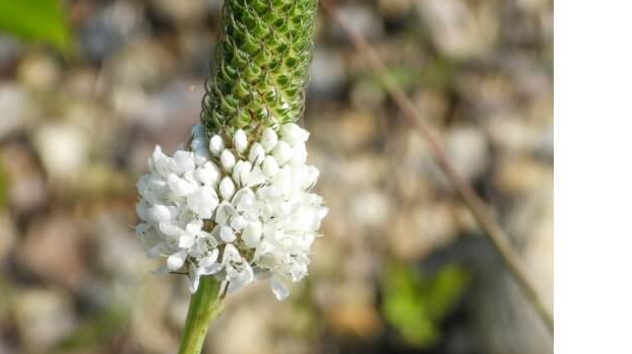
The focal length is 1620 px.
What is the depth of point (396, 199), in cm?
29.5
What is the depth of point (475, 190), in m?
0.29
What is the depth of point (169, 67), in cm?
29.5
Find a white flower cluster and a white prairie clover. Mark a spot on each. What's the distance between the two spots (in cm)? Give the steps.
White flower cluster: pixel (234, 209), depth ~ 15.5 cm
White prairie clover: pixel (238, 145), depth ~ 15.7 cm
Gap across the image ~ 0.6 cm
Depth gap = 15.7 - 15.5 = 0.2 cm
Distance = sqrt(gap across the image**2 + depth gap**2) = sqrt(0.6**2 + 0.2**2) = 0.6 cm
